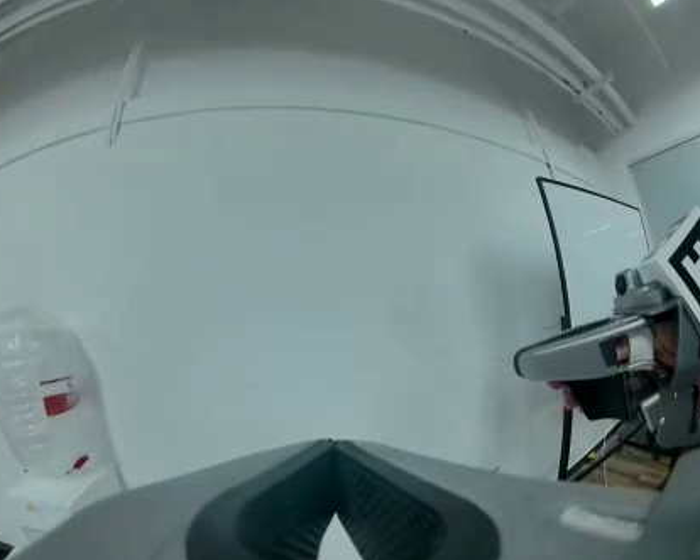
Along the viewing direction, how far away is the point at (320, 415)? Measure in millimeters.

Approximately 771 mm.

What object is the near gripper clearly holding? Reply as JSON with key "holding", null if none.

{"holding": null}

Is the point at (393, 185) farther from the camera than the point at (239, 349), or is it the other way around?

The point at (393, 185).

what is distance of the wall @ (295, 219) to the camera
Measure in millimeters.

Approximately 882 mm.

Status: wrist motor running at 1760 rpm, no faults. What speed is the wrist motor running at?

The wrist motor is running at 1760 rpm.

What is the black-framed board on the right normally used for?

Writing and drawing

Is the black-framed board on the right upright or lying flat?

Upright

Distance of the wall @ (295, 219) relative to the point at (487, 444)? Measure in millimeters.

Approximately 1259 mm.

